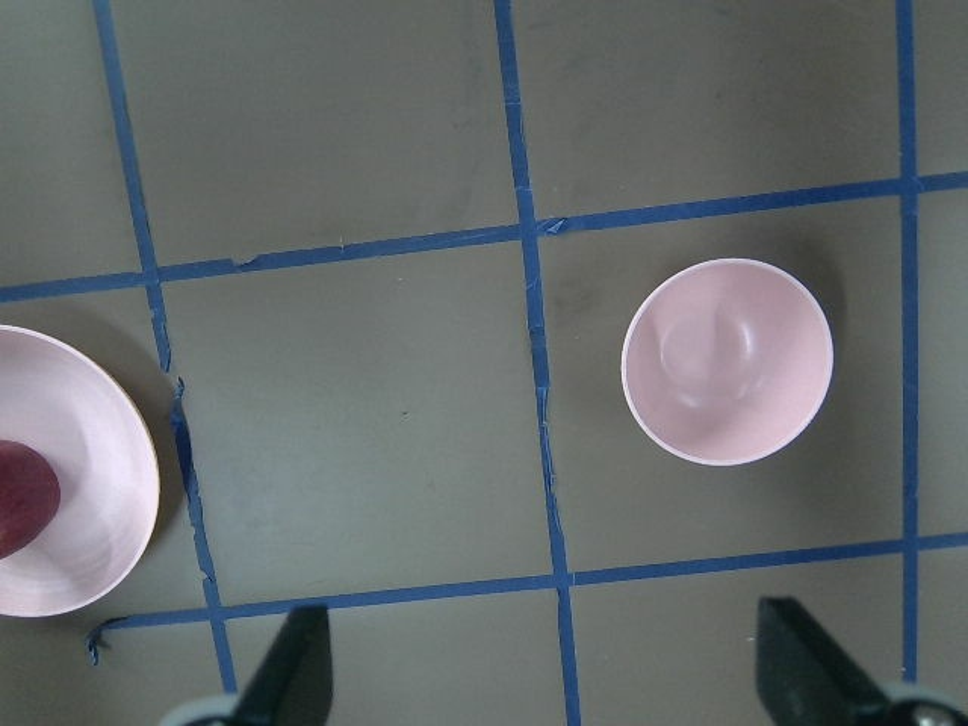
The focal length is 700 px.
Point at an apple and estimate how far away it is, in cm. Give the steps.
Position in the image: (27, 480)
Endpoints: (30, 448), (30, 540)
Size in the image = 540 - 448 = 92 px
True size: about 5.8 cm
Depth = focal length * true size / size in the image = 700 * 5.8 / 92 = 44.1 cm
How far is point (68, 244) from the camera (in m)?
0.445
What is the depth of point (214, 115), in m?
0.429
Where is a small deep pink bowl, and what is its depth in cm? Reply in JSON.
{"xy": [728, 351], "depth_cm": 44.7}
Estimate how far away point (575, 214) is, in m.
0.436
